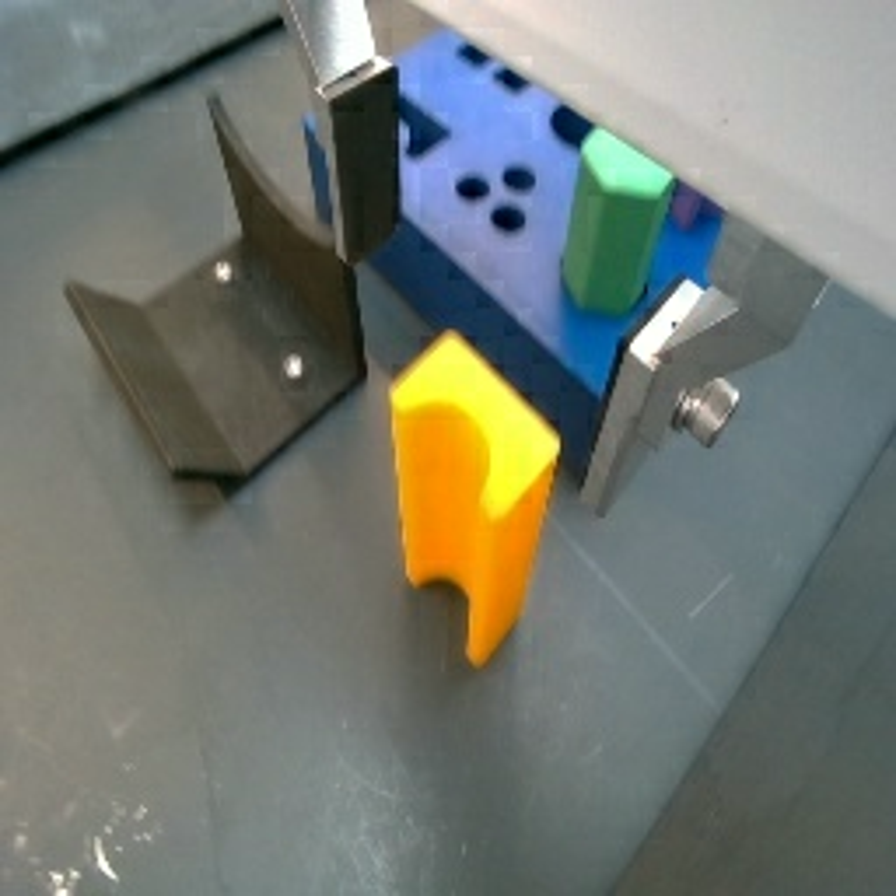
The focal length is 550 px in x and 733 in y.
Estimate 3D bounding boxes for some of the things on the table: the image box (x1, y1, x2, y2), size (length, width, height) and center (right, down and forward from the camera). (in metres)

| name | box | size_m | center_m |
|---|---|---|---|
| yellow plastic block | [392, 332, 560, 665] | [0.050, 0.030, 0.100] | [0.007, 0.024, 0.208] |
| black metal bracket | [66, 98, 368, 480] | [0.117, 0.104, 0.059] | [-0.121, -0.050, 0.282] |

